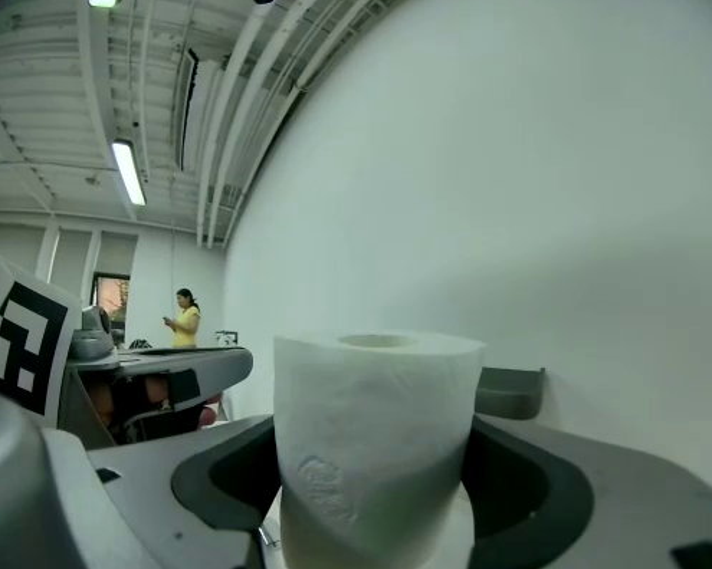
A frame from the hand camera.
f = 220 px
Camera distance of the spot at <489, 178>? approximately 27.0 cm
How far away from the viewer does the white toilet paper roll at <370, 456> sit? approximately 7.2 cm
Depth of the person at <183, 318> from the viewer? approximately 237.0 cm
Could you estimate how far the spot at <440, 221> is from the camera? approximately 33.0 cm
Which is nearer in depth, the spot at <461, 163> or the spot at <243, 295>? the spot at <461, 163>
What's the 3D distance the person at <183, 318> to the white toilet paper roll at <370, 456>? approximately 320.1 cm
